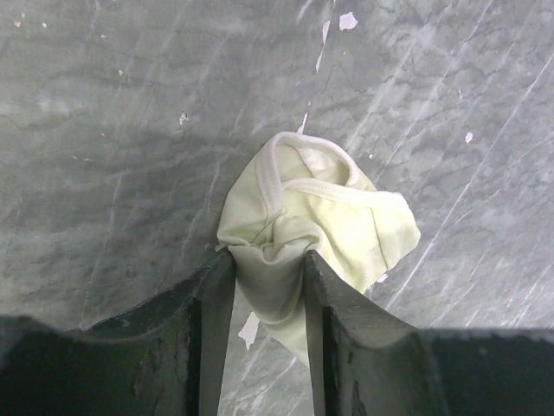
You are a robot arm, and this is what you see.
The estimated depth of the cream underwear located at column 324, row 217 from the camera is 16.0 centimetres.
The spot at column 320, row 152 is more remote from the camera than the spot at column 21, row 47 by 6.0 centimetres.
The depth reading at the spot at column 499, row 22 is 18.6 centimetres.
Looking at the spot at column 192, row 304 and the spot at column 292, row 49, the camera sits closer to the spot at column 192, row 304.
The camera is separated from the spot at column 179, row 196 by 13.4 centimetres.
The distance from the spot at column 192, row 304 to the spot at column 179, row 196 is 5.5 centimetres.
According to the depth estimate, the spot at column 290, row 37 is 13.2 centimetres from the camera.
